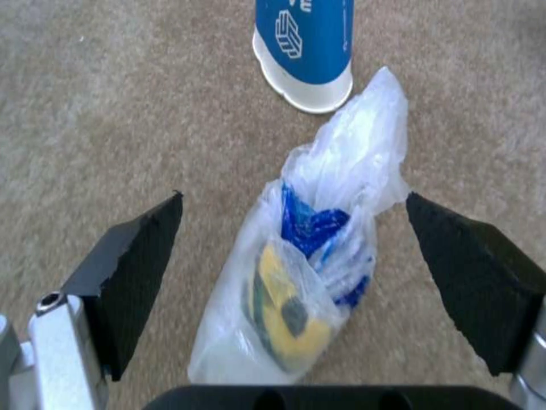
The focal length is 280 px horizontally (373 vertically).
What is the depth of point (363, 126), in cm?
15.1
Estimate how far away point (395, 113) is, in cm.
15.9
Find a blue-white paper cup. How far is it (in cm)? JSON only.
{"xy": [302, 40], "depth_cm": 20.5}
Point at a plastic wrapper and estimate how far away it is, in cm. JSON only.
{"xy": [296, 274], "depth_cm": 13.1}
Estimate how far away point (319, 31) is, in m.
0.198
